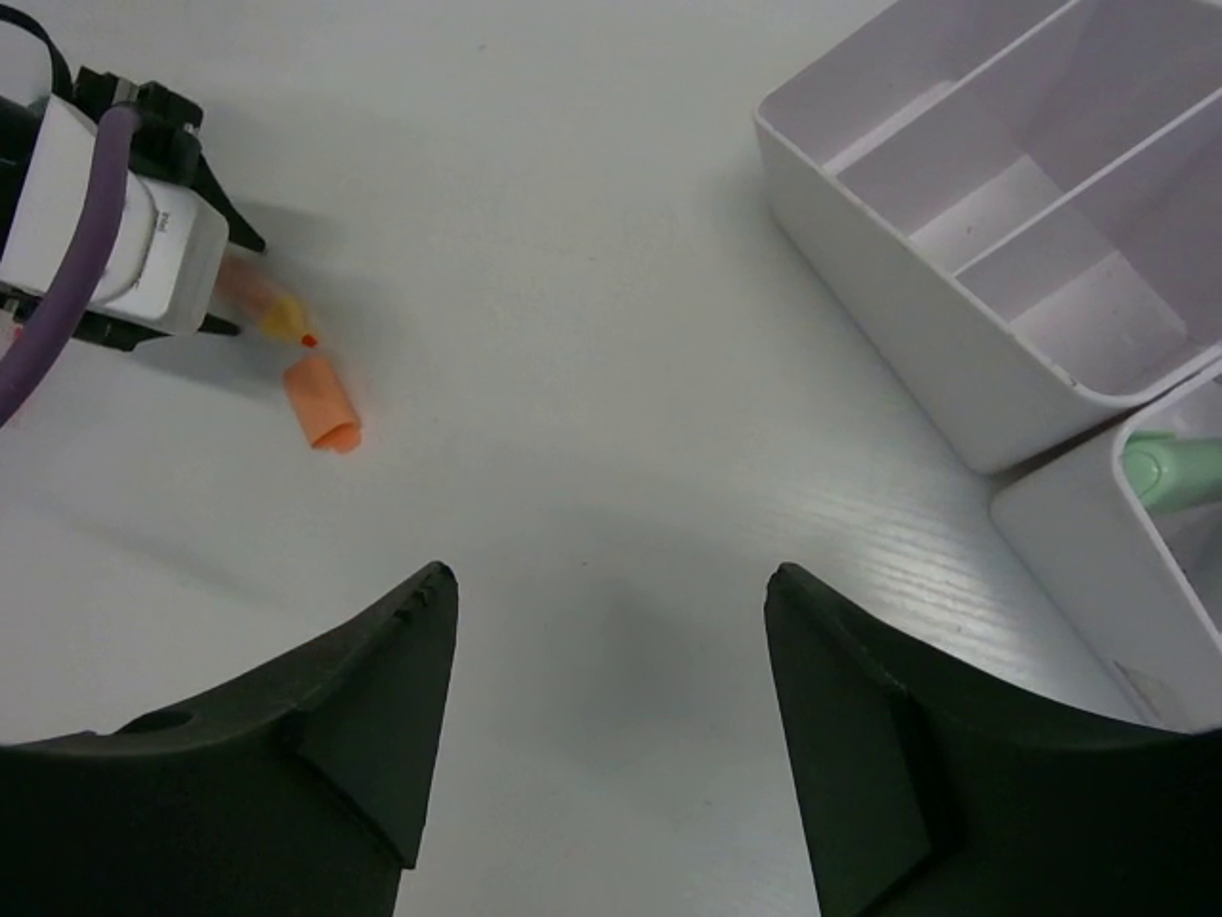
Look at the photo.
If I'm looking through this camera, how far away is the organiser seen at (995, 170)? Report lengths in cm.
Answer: 28.2 cm.
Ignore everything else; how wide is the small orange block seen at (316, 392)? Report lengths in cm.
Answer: That'd be about 2.3 cm.
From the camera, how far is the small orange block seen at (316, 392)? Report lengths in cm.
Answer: Roughly 33.5 cm from the viewpoint.
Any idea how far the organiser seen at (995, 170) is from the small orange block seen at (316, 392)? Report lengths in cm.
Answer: 29.5 cm or so.
